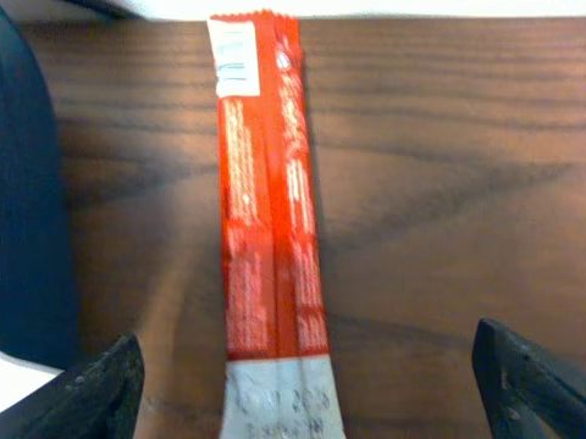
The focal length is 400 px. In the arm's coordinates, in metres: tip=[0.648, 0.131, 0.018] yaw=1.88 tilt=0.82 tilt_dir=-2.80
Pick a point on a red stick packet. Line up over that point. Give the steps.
Red stick packet: at (265, 209)
Where the gripper would land: (298, 364)
Error right in the picture ≈ -0.010 m
Error up in the picture ≈ 0.045 m
Picture right, in the arm's axes = (cos(yaw), sin(yaw)) = (cos(1.88), sin(1.88)) = (-0.304, 0.953)
Picture up, in the arm's axes = (-sin(yaw), cos(yaw)) = (-0.953, -0.304)
Move = error right × picture right + error up × picture up = -0.010 × (-0.304, 0.953) + 0.045 × (-0.953, -0.304) = (-0.040, -0.023) m
New position = tip + move = (0.648, 0.131) + (-0.040, -0.023) = (0.608, 0.108) m
Distance to move = √((-0.040)² + (-0.023)²) = 0.046 m
Lined up before moving (within 0.02 m)? 0.046 ≥ 0.02, so no
